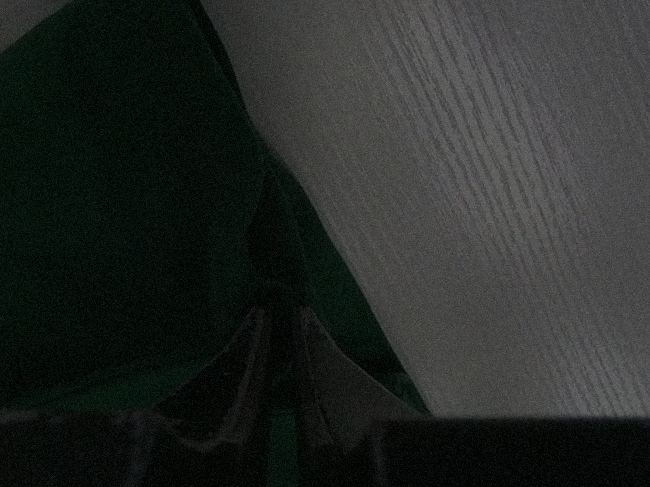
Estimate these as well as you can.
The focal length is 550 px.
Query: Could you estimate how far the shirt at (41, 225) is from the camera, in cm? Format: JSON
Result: {"estimate_cm": 16.8}
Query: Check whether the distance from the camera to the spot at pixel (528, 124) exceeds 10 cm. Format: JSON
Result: {"estimate": true}
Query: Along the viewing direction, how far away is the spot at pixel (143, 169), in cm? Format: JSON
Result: {"estimate_cm": 16.4}
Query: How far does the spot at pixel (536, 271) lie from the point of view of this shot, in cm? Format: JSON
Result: {"estimate_cm": 18.6}
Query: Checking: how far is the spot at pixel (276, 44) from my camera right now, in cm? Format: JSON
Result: {"estimate_cm": 16.0}
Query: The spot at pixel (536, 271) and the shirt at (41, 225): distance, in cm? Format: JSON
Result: {"estimate_cm": 15.8}
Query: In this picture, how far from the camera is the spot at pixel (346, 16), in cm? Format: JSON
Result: {"estimate_cm": 15.7}
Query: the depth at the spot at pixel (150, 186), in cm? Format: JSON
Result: {"estimate_cm": 16.6}
